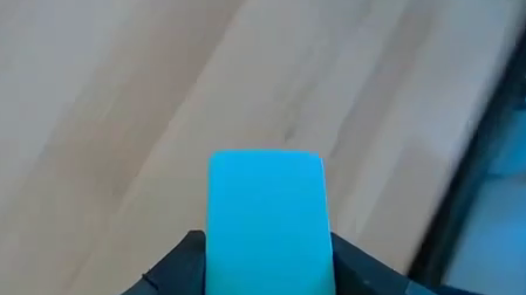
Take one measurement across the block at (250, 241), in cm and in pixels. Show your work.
Actual size ≈ 3.0 cm
Endpoints: (206, 241), (330, 241)
Size in pixels = 330 - 206 = 124 px
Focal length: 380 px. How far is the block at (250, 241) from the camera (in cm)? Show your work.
Distance from the camera = focal length × actual size / size in pixels = 380 × 3.0 / 124 = 9.2 cm
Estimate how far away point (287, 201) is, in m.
0.096
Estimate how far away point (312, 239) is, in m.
0.092
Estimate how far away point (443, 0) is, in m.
0.290
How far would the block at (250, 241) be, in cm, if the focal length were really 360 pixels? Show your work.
Distance from the camera = focal length × actual size / size in pixels = 360 × 3.0 / 124 = 8.7 cm
